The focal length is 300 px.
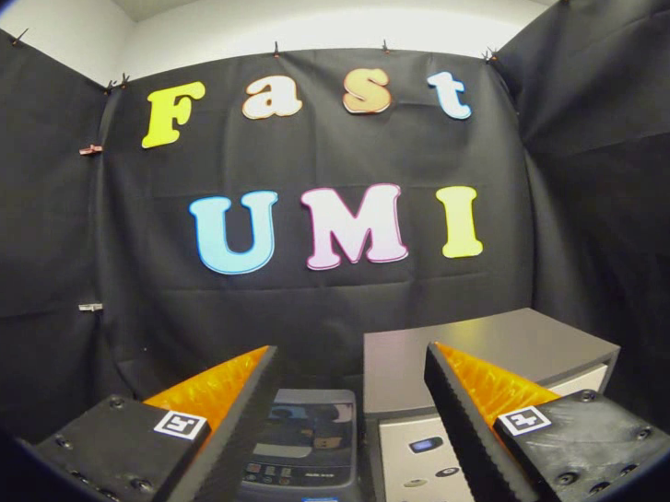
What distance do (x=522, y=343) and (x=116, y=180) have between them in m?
1.424

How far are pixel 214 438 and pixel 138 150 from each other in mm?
1289

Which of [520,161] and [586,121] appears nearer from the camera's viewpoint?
[586,121]

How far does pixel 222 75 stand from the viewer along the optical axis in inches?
38.63

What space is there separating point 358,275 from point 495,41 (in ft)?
4.743

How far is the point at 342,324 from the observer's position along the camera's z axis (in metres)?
0.952

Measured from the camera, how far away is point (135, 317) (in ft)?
3.136

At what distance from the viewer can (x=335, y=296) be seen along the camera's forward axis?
3.133 ft

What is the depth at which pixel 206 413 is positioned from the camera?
0.279ft

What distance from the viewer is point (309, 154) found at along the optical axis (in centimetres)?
97.1

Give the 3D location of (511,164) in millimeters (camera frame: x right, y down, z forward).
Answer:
(668, -370, 965)

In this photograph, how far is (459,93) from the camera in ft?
3.223

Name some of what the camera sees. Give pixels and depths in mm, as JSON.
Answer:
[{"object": "black cloth wall", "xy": [327, 320], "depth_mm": 953}, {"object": "taller grey box-shaped appliance", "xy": [483, 349], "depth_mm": 441}, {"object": "small top-loading washing machine", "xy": [308, 449], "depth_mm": 468}]

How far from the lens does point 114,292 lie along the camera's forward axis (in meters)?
0.957

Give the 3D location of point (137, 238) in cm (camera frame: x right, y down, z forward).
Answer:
(-74.2, -4.1, 96.1)

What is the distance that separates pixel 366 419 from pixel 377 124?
3.288ft
